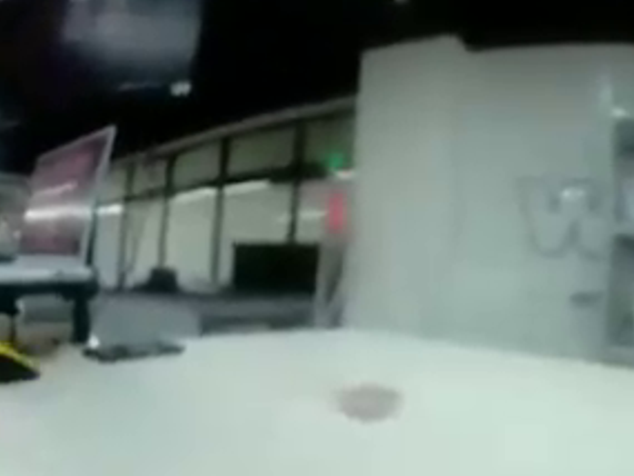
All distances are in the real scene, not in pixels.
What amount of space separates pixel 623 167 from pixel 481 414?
2.484 m

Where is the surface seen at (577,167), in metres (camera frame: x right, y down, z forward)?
(1.613, -0.504, 2.642)

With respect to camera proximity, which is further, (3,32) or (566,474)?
(3,32)

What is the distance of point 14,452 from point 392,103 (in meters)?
3.419

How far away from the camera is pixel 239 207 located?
4.350 m

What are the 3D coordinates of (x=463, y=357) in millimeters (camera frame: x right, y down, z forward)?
(332, 262, 1002)

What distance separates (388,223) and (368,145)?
0.628 metres

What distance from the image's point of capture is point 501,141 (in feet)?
9.729

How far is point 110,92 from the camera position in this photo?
2.454 ft

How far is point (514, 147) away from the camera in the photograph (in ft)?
9.527

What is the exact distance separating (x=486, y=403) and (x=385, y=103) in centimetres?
313.8

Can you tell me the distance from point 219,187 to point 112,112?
148.79 inches

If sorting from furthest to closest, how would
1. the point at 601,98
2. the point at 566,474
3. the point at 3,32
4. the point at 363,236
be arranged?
the point at 363,236 → the point at 601,98 → the point at 3,32 → the point at 566,474

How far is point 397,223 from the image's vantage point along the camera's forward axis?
322.6 centimetres

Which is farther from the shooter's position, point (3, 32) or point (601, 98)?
point (601, 98)

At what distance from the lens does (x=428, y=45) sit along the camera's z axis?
331.3 centimetres

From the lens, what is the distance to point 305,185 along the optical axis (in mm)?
3979

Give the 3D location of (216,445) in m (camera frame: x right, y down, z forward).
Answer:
(-0.084, 0.167, 0.352)

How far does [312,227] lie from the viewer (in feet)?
12.732

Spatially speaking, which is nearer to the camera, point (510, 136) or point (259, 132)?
point (510, 136)

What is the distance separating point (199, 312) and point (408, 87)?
219.7cm

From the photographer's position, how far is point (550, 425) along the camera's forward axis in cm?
45.4

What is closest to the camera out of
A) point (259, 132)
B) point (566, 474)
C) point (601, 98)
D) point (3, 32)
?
point (566, 474)
